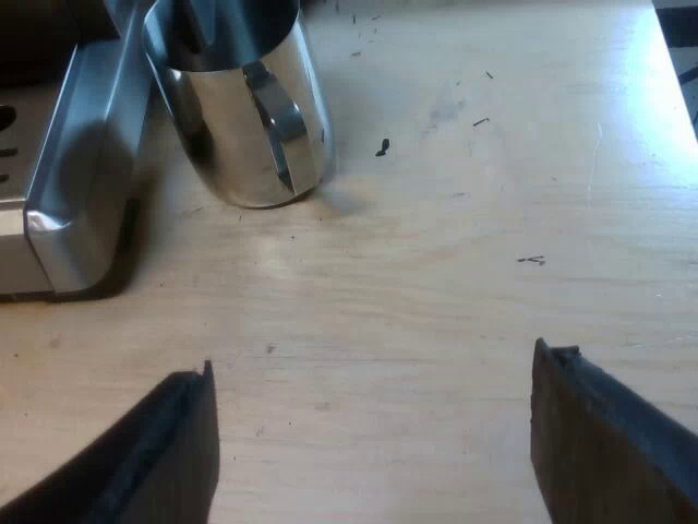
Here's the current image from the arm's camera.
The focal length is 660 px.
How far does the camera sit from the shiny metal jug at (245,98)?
28.6 cm
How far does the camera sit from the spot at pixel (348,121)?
38.1 cm
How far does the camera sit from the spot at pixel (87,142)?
31.7 cm
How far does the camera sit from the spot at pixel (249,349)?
30.8 cm
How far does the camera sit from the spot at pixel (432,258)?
32.4 cm
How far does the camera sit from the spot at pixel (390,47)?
41.0 cm
